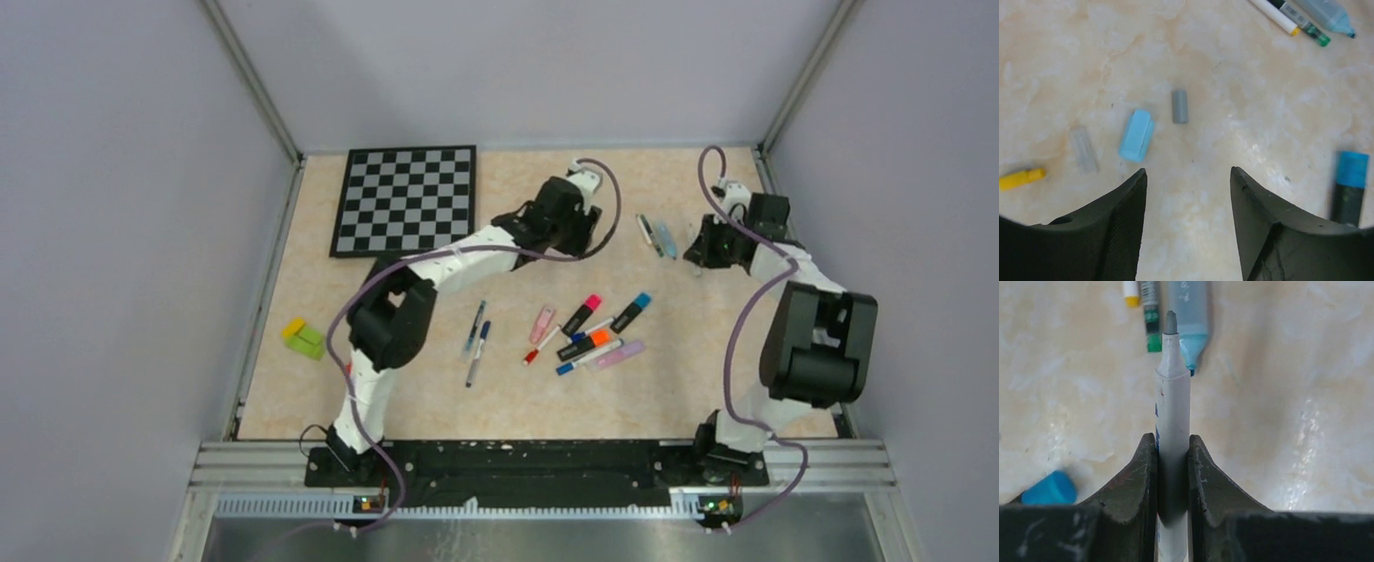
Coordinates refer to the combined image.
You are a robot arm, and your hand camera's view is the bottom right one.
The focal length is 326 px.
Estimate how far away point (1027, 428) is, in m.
0.237
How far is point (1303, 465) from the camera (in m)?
0.194
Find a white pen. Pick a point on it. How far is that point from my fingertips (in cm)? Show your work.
Where the fingertips would meet: pixel (1176, 441), depth ≈ 14.9 cm
White pen: pixel (1172, 394), depth ≈ 10.8 cm
Ahead = object depth - fingertip depth = 10.8 - 14.9 = -4.1 cm
Right of the fingertips ≈ 0.0 cm
Down from the fingertips ≈ -2.1 cm
Distance = sqrt(ahead^2 + right^2 + down^2) = sqrt((-4.1)^2 + 0.0^2 + (-2.1)^2) = 4.6 cm
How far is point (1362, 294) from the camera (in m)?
0.180
